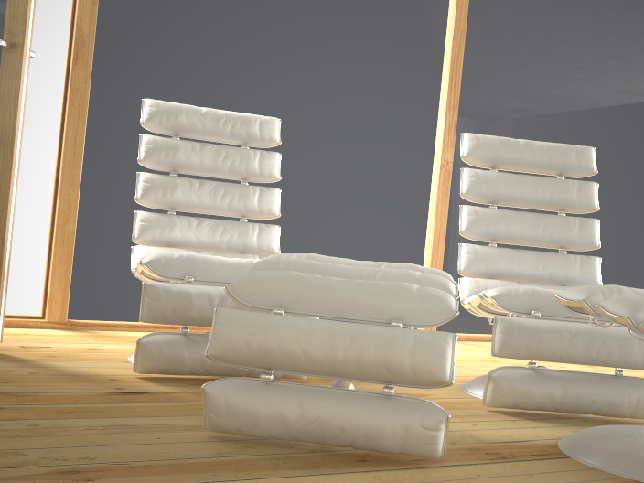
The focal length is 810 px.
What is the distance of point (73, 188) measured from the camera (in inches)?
135

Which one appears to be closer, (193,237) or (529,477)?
(529,477)

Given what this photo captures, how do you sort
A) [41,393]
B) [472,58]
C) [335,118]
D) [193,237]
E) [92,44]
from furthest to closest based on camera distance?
1. [472,58]
2. [335,118]
3. [92,44]
4. [193,237]
5. [41,393]

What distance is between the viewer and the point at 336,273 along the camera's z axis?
2.10 m

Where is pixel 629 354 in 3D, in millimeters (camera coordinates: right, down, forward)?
(939, 345, 2423)

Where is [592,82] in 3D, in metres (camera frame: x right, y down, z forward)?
(1.61, -0.95, 4.75)

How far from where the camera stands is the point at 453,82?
4.27 meters

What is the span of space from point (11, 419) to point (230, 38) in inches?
89.5

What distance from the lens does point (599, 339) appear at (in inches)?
95.6

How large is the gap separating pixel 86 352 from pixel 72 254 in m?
0.66

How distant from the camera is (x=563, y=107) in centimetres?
466

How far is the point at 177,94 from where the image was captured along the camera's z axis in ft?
11.9

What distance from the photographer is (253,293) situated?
196 cm

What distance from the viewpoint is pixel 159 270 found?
2.57 meters

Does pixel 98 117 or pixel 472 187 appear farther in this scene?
pixel 98 117

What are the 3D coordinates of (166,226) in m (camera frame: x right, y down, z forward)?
(-0.58, -0.06, 3.08)

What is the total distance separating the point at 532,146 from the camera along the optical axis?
3.22 m

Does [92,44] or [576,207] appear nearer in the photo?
[576,207]

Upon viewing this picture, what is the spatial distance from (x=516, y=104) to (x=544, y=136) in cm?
27

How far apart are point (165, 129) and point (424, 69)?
5.14 ft

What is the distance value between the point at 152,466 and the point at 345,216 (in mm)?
2517

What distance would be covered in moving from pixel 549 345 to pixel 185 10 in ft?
7.28

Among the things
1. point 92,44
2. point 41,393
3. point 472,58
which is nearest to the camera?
point 41,393
